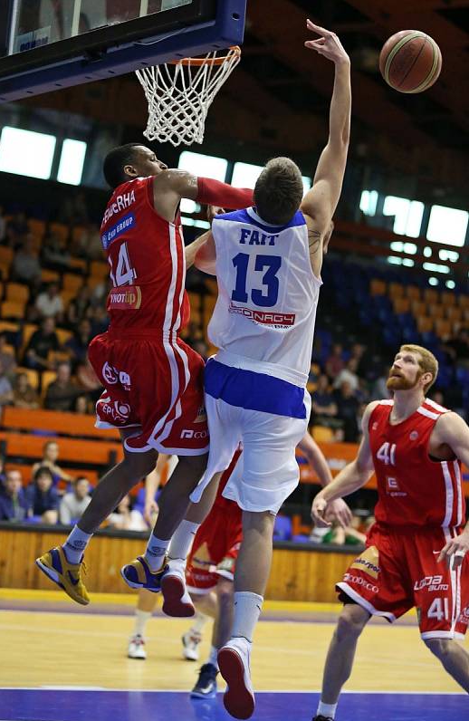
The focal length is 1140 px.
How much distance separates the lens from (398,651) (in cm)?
1009

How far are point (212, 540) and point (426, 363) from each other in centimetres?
206

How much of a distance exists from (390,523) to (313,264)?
6.73 ft

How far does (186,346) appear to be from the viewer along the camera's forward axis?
500cm

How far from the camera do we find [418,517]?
20.2ft

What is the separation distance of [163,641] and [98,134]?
12.1 meters

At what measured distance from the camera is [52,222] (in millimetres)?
18313

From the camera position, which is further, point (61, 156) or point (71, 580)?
point (61, 156)

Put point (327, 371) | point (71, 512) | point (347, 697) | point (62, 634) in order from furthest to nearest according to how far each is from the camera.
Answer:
point (327, 371)
point (71, 512)
point (62, 634)
point (347, 697)

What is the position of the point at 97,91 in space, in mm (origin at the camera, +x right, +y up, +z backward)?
(-2278, 4459, -18893)

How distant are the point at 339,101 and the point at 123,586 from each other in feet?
24.6

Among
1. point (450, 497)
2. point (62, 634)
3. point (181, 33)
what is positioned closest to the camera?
point (181, 33)

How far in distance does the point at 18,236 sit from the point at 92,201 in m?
2.70

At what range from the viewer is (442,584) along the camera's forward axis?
5.89m

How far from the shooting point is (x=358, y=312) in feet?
67.2

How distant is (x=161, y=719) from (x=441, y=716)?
1.89m

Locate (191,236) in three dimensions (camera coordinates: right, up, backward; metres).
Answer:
(-0.73, 2.09, -19.22)

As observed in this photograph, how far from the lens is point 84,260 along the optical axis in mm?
17657

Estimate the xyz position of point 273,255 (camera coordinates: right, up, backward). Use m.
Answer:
(0.16, 0.43, -4.65)

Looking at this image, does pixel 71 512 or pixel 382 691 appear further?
pixel 71 512

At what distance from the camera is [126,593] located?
37.5ft

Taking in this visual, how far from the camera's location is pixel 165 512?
16.4 ft

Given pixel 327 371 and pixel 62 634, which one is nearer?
pixel 62 634
